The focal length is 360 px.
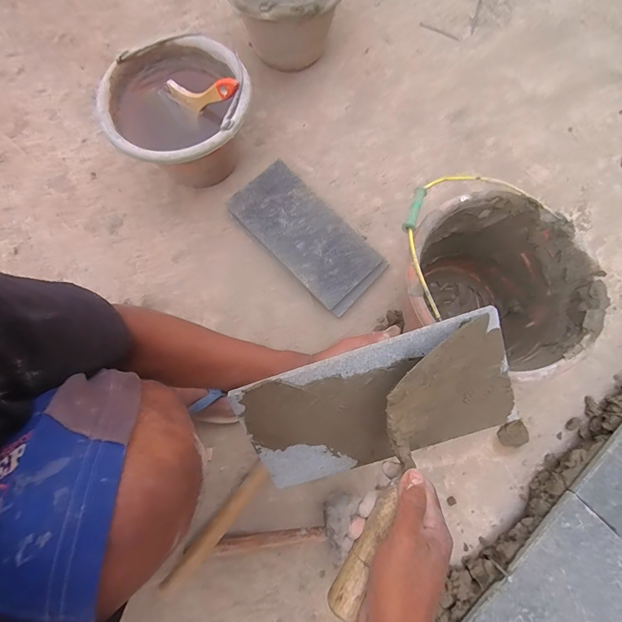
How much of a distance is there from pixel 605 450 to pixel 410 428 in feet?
1.489

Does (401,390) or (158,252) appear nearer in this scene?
(401,390)

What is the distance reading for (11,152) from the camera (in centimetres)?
76.7

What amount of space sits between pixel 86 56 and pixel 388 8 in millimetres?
737

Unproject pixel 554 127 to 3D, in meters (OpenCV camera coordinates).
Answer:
(0.543, -0.408, 0.798)

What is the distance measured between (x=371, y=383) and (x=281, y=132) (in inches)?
25.12

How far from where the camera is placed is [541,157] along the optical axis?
78.0 cm

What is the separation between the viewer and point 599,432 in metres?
0.625

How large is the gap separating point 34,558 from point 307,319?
553 millimetres

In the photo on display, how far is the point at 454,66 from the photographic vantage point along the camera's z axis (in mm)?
834

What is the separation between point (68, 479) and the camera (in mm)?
187

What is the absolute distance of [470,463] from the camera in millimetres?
634

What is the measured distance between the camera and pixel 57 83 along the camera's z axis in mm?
812

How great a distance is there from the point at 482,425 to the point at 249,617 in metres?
0.492

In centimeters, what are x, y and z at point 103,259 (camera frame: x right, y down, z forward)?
(-41.1, -10.2, 71.0)

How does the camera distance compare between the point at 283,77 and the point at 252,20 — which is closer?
the point at 252,20

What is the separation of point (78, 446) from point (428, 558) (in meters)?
0.252

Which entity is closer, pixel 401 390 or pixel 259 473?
pixel 401 390

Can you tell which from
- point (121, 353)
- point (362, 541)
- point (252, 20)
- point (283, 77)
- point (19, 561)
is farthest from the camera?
point (283, 77)

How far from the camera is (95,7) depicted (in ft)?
2.797

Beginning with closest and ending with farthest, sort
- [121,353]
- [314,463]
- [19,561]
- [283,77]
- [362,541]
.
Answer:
[19,561], [362,541], [121,353], [314,463], [283,77]

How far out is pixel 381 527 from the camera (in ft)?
1.003

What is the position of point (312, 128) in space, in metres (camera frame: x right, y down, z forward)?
(0.004, -0.407, 0.800)
